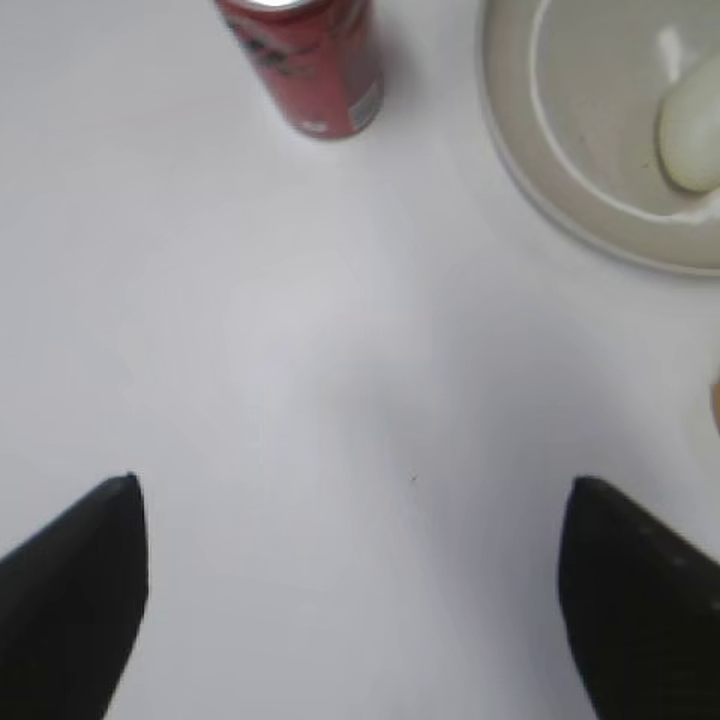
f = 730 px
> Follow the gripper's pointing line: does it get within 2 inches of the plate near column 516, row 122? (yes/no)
no
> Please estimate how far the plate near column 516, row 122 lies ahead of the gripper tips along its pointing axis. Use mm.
253 millimetres
